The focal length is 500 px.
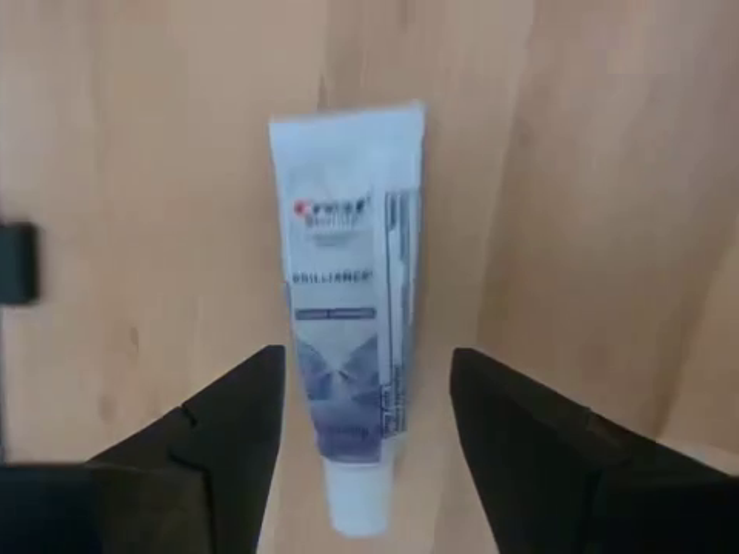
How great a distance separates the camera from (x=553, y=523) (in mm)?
69

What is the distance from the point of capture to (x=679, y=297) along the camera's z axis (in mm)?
114

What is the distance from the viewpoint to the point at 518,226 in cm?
11.7

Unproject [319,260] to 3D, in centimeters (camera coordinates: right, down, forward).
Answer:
(-1.2, -0.4, 11.8)

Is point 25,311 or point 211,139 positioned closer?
point 211,139

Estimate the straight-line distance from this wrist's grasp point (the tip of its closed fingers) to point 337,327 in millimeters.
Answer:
14

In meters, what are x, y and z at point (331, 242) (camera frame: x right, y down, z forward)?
(-0.009, -0.008, 0.118)

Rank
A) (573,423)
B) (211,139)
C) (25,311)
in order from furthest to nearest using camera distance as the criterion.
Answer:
(25,311) → (211,139) → (573,423)

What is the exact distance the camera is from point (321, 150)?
0.12m

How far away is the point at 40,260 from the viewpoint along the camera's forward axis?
14.5 cm

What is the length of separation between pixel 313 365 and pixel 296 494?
50 mm

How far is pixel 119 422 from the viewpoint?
0.15 m

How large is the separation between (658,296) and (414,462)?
7.1 cm

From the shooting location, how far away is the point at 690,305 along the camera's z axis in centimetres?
11.4

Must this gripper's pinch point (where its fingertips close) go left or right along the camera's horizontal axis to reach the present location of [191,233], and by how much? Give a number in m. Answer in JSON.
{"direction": "left", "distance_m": 0.051}

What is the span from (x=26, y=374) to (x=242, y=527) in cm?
12.4

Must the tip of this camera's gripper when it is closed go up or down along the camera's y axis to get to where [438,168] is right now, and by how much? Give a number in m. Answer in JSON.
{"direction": "up", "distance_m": 0.044}

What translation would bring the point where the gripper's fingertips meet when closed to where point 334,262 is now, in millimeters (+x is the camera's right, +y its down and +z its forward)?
(-11, -22, 8)

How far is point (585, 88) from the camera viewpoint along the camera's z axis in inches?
4.32

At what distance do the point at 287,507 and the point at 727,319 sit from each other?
4.75 inches

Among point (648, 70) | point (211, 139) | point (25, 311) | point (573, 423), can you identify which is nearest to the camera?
point (573, 423)

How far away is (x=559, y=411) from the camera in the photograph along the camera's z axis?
3.00 inches

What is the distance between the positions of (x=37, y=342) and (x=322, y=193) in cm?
10.8

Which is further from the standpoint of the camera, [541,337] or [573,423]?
[541,337]

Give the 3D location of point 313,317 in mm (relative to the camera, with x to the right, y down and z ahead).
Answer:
(-13, 10, 117)
